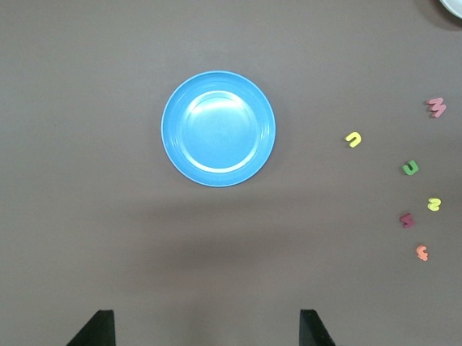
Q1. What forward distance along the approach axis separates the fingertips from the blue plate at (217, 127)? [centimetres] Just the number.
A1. 41.3

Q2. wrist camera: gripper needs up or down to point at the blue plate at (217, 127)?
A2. up

